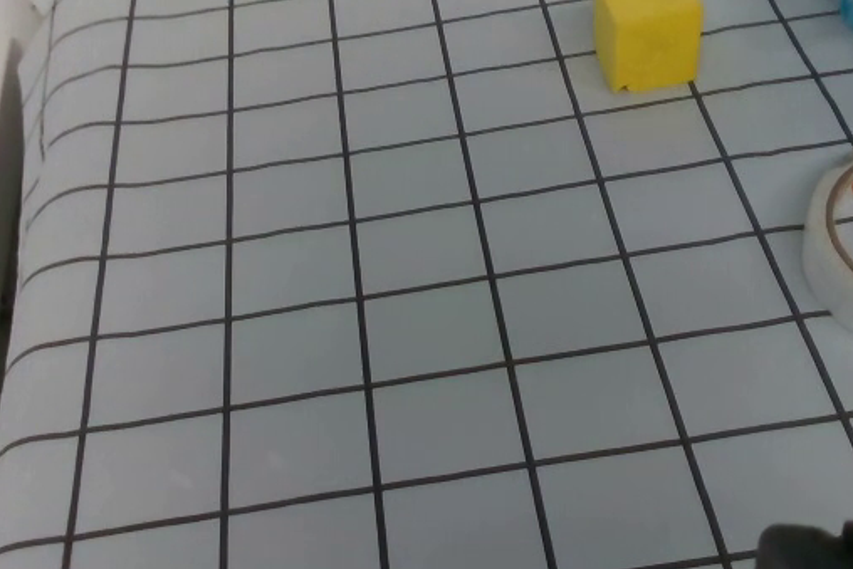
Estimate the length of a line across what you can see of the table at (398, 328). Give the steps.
Physical span ≈ 30.1 cm
Edge pixels: (15, 328), (842, 328)
Span in the image = 842 − 15 = 827 px
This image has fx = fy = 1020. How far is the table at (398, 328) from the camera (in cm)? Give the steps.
Distance = focal length × physical span ÷ span in the image = 1020 × 30.1 ÷ 827 = 37.1 cm
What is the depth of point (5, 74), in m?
0.613
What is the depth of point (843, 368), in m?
0.336
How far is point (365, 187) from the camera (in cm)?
42.1
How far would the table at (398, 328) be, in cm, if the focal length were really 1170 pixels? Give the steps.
Distance = focal length × physical span ÷ span in the image = 1170 × 30.1 ÷ 827 = 42.6 cm
